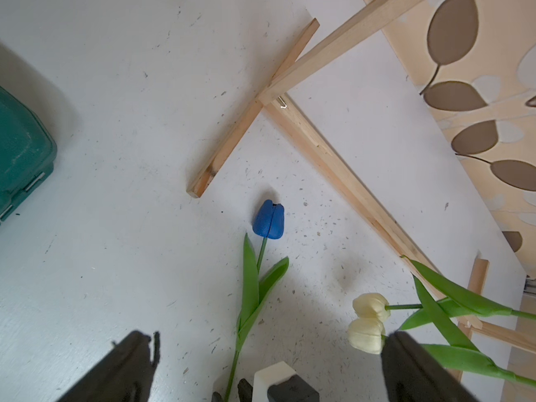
Determine how far the end effector tips are from the blue-headed flower seen at column 268, row 220.
A. 11.6 cm
B. 21.8 cm
B.
